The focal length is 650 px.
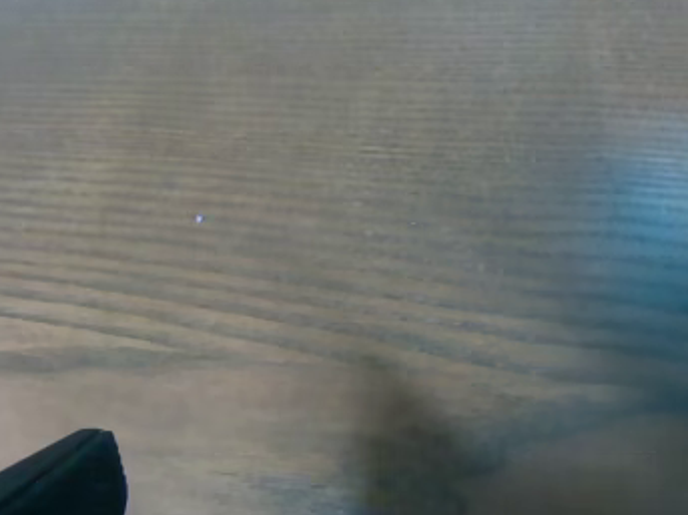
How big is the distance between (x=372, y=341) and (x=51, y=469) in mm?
125

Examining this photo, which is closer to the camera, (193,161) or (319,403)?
(319,403)

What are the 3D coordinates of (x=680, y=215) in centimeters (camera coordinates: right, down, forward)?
(10.6, -1.3, 19.5)

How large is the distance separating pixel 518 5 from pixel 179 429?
20.0 centimetres

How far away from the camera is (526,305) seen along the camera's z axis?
0.636 ft

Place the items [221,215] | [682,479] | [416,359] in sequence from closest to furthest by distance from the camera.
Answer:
[682,479] < [416,359] < [221,215]

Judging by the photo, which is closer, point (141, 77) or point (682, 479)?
point (682, 479)

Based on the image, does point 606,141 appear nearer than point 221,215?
Yes

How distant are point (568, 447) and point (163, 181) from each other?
0.171 meters

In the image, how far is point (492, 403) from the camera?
0.601 ft

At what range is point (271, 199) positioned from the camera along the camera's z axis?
23.6cm

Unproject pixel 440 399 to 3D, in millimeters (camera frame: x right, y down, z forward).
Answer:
(28, 41, 188)

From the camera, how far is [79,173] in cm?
26.5

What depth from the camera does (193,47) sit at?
0.285m

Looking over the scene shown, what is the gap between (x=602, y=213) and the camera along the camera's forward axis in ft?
0.662

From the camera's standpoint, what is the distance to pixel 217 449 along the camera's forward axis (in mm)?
198

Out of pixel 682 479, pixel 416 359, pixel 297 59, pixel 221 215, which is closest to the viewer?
pixel 682 479

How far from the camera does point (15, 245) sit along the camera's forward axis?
0.255 meters

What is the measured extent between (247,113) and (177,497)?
0.465 feet

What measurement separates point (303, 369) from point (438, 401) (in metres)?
0.043

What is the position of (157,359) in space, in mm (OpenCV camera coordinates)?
(-59, 33, 217)

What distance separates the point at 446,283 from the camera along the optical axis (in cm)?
20.4

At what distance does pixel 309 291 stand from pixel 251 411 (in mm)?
41
